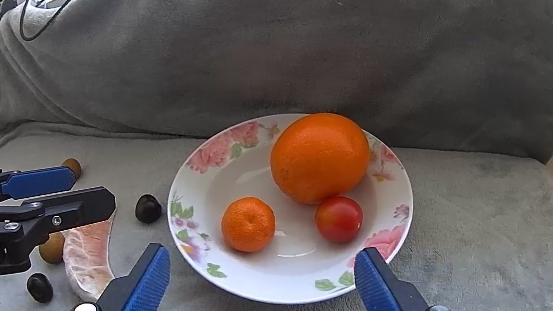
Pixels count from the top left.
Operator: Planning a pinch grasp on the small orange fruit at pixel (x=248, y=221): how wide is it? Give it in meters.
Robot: 0.036
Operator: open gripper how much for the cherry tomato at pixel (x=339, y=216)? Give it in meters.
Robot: 0.033
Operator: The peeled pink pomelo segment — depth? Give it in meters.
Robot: 0.199
